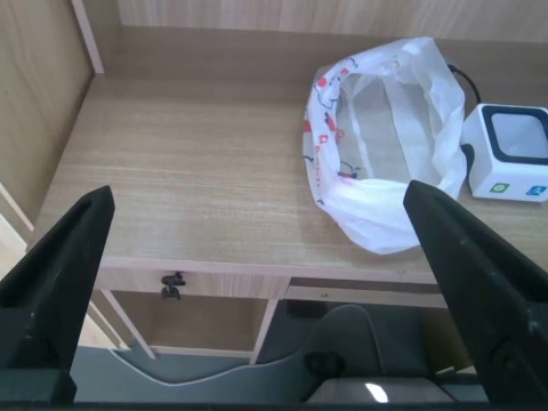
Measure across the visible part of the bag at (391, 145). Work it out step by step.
Real size ≈ 20.7 cm
Edges: (304, 147), (459, 145)
Size in pixels = √((459 - 304)² + (147 - 145)²) = 155 px
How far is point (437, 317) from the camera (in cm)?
104.5
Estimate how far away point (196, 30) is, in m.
0.694
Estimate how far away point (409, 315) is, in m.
1.142
